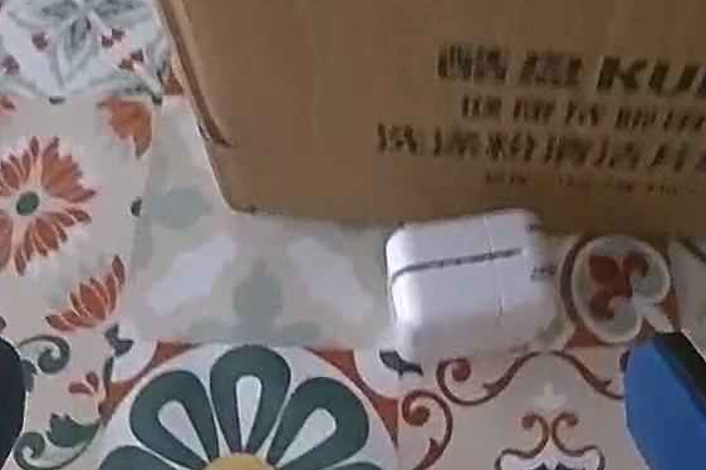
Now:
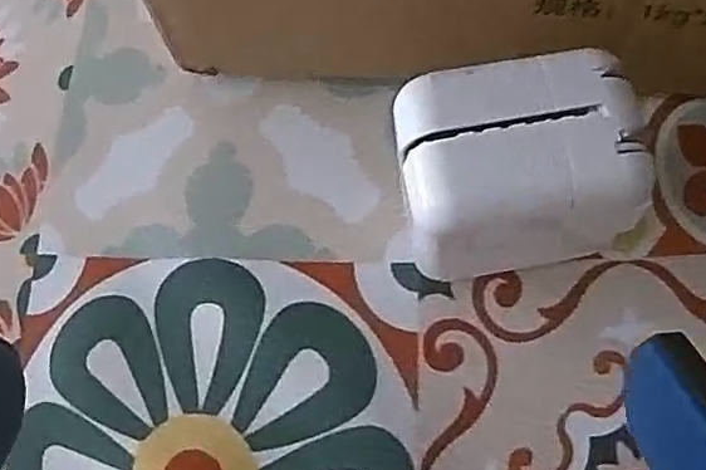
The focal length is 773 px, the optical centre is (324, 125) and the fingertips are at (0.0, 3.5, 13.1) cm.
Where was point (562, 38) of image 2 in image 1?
[502, 197]
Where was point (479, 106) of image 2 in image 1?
[442, 248]
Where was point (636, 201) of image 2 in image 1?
[547, 313]
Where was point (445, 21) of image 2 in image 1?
[423, 185]
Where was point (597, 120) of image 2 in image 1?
[519, 259]
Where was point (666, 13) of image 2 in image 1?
[574, 182]
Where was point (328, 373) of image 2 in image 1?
[335, 426]
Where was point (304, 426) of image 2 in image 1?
[317, 462]
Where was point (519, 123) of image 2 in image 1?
[468, 261]
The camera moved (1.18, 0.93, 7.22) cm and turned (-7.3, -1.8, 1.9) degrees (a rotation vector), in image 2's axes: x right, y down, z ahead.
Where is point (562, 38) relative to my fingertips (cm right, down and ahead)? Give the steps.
Same point in image 1: (502, 197)
Lens distortion: too large to triangulate
Depth by eye ≈ 15.4 cm
Right of the camera ≈ 4.9 cm
Down from the camera ≈ -1.8 cm
Offset = (right, down, depth) - fingertips = (4.9, -1.8, 15.4) - (0.0, 3.5, 13.1) = (4.9, -5.3, 2.3) cm
Between the fingers? no
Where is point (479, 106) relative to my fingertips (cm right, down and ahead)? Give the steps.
Same point in image 1: (442, 248)
Lens distortion: too large to triangulate
Depth by eye ≈ 13.0 cm
Right of the camera = (x - centre x) * depth / focal length = (479 - 324) * 13.0 / 773 = 2.6 cm
Down from the camera = (y - centre y) * depth / focal length = (106 - 125) * 13.0 / 773 = -0.3 cm
Offset = (right, down, depth) - fingertips = (2.6, -0.3, 13.0) - (0.0, 3.5, 13.1) = (2.6, -3.8, -0.1) cm
Between the fingers? no
